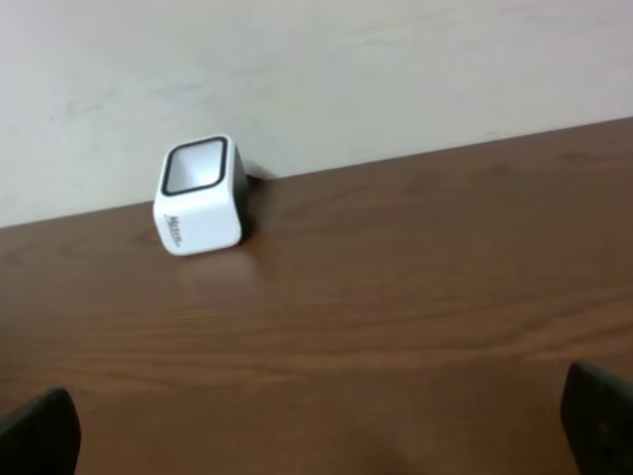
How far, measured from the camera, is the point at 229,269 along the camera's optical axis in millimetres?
465

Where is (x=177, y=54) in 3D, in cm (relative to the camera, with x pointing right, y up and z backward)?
(-16.0, 21.0, -54.8)

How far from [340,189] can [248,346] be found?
24.9 cm

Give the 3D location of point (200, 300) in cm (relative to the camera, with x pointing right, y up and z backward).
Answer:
(-10.4, -5.7, -43.1)

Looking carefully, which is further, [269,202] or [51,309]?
[269,202]

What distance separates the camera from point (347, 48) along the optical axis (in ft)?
1.71

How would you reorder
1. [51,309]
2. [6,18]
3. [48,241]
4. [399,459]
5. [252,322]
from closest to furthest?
[399,459]
[252,322]
[51,309]
[6,18]
[48,241]

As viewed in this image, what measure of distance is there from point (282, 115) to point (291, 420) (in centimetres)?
37.6

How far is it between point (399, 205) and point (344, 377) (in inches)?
8.89

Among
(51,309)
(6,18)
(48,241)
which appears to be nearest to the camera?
(51,309)

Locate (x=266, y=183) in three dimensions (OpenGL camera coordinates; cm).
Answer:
(-6.5, 7.0, -62.2)

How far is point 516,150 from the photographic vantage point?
533 mm

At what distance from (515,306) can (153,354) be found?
0.28 metres

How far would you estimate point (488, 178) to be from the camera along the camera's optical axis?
49.8 centimetres

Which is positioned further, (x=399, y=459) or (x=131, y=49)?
(x=131, y=49)

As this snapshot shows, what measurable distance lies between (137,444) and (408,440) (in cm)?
17.5

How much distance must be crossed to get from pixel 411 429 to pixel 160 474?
0.15m

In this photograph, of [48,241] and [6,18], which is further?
[48,241]

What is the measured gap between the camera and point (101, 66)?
56.6 centimetres

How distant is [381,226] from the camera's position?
1.536 ft

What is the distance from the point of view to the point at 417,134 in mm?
563

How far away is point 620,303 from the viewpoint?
0.32 meters

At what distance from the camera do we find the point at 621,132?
0.51 m
